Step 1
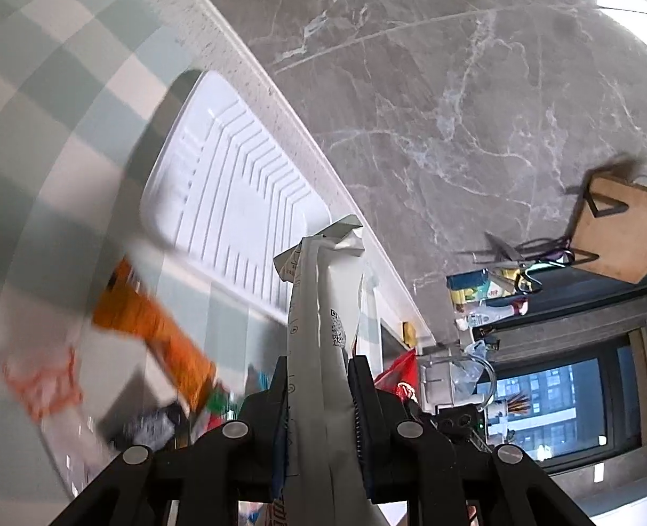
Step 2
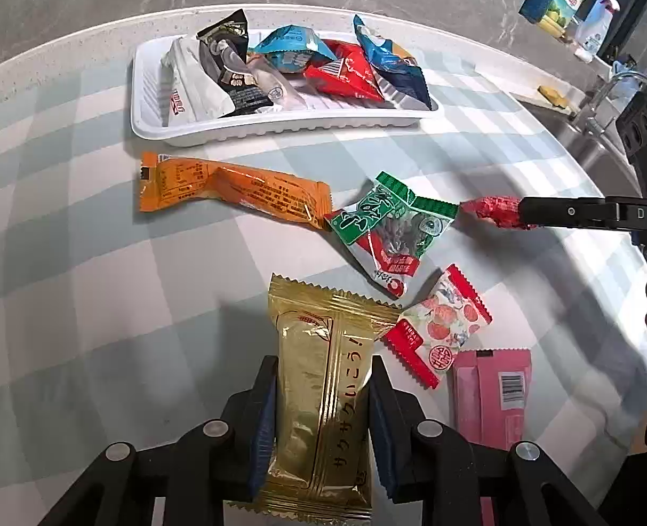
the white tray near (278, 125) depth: 10.1 inches
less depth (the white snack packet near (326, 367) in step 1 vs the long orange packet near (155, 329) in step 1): The white snack packet
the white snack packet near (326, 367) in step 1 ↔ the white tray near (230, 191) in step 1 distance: 13.2 inches
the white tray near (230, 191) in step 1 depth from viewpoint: 15.4 inches
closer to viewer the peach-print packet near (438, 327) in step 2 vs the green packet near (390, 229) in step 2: The peach-print packet
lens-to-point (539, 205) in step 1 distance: 23.2 inches
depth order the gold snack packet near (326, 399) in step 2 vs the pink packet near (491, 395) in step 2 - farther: The pink packet
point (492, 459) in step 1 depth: 2.3 inches
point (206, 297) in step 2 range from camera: 7.0 inches
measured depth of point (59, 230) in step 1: 6.7 inches
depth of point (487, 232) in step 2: 10.6 inches
